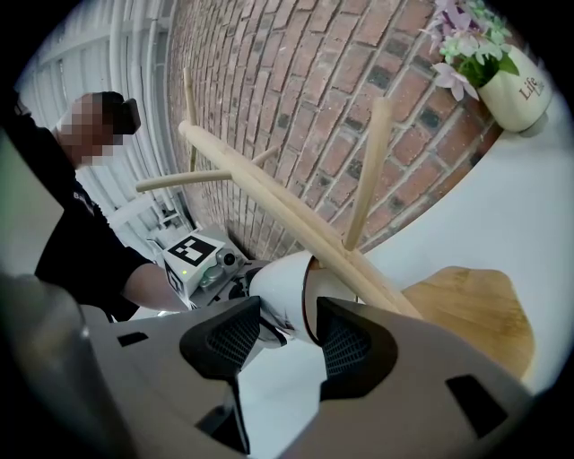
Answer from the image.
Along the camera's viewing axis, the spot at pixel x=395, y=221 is 26.9cm out.
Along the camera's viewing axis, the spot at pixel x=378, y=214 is 29.1cm out.
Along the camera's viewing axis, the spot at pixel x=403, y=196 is 23.4cm out.
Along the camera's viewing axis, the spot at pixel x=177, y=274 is 12.9cm out.
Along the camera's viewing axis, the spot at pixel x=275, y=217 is 8.3cm out.
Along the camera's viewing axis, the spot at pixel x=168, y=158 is 131.8cm out.
